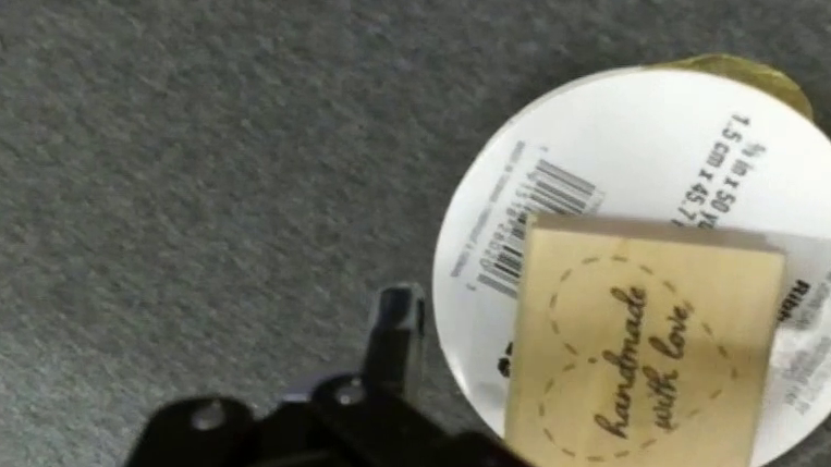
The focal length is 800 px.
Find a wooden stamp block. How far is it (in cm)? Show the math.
Pixel: (647, 296)
Edges: (516, 337), (766, 367)
Apparent size = √((766 - 516)² + (367 - 337)²) = 252 px
True size ≈ 5.0 cm
Distance from the camera = focal length · true size / apparent size = 800 · 5.0 / 252 = 15.9 cm
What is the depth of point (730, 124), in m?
0.17
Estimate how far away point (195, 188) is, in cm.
20.2
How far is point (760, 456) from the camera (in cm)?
18.8
